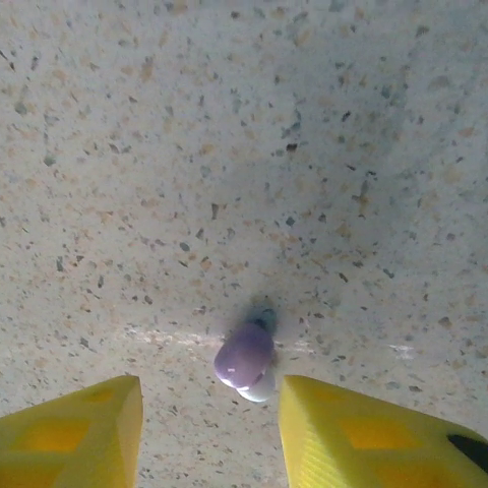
> Side of the lavender-pink earbud at column 245, row 360 with respect to the end effector: left or right? Tell me briefly.
Right, as far as I can tell.
> How far is it, along the gripper's heading, from the fingertips to the lavender-pink earbud at column 245, row 360? Tell me briefly.
About 2.4 cm.
